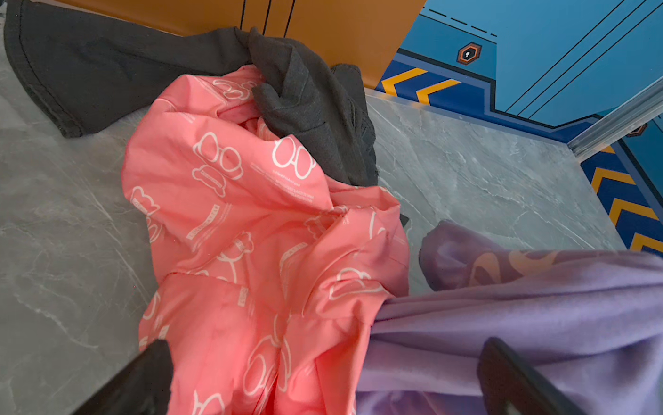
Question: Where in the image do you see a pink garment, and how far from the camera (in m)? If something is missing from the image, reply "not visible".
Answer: 230,217, 0.246 meters

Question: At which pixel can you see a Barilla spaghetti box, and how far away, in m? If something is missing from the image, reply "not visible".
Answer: not visible

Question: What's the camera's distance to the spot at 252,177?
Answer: 0.228 meters

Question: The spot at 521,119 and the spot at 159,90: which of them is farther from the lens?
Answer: The spot at 521,119

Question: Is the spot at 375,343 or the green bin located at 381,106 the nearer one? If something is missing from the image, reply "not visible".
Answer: not visible

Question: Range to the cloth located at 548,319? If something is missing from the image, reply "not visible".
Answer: 0.124 meters

